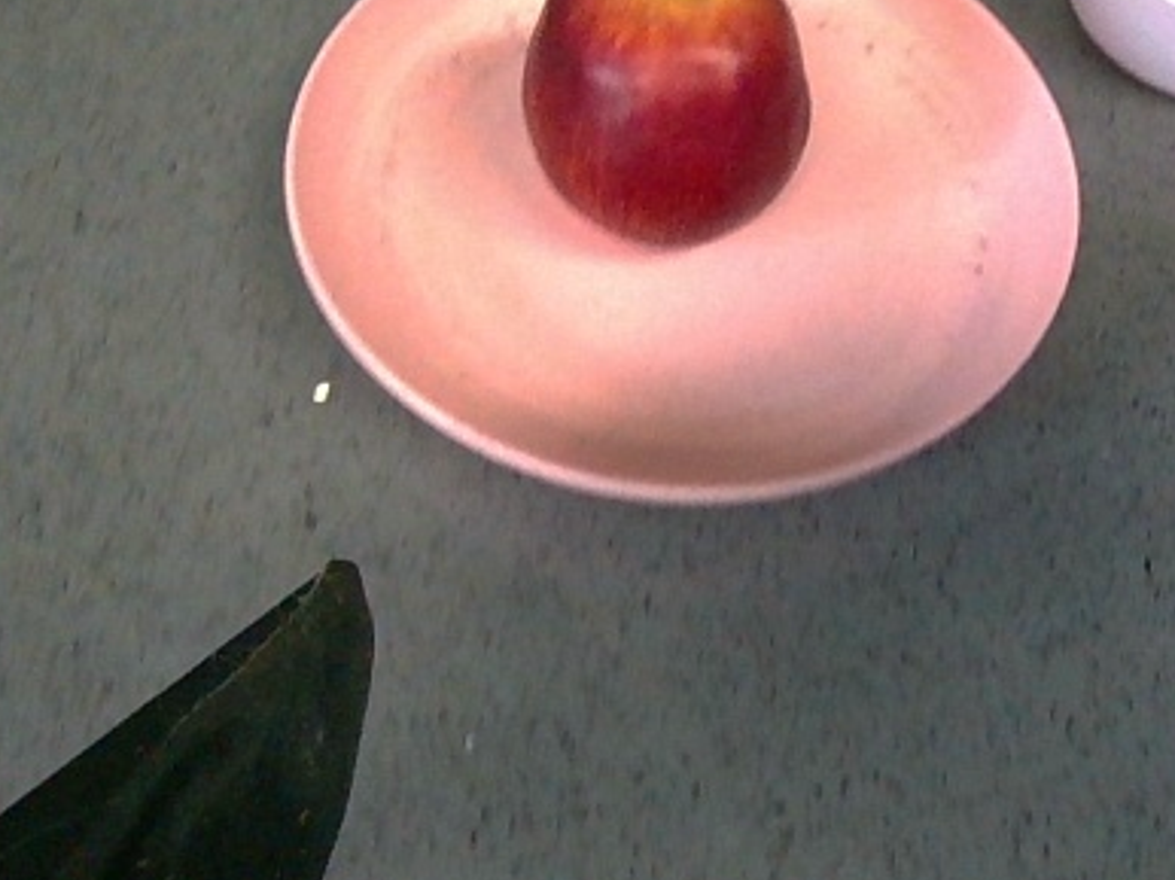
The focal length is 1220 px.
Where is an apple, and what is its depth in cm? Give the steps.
Position in the image: (662, 68)
Edges: (525, 91), (808, 91)
Size in the image = 808 - 525 = 283 px
Physical size ≈ 7.4 cm
Depth = focal length × physical size / size in the image = 1220 × 7.4 / 283 = 31.9 cm
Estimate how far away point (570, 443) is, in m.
0.30
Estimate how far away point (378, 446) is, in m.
0.31
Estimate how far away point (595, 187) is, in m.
0.32
